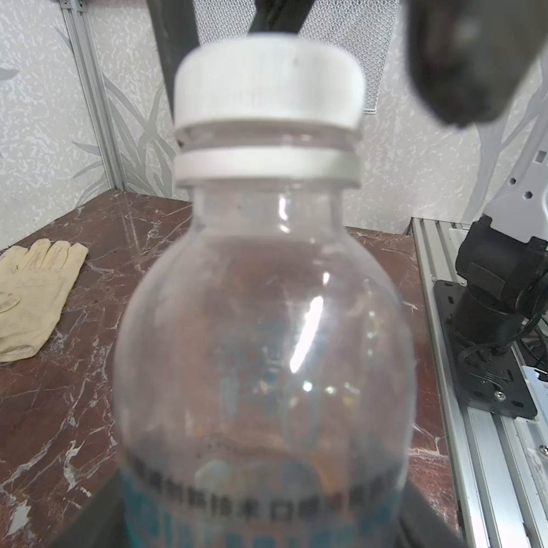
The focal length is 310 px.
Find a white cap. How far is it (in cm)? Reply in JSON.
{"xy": [264, 76], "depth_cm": 4.8}
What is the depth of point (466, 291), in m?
0.369
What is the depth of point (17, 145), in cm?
58.6
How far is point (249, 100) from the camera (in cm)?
4.9
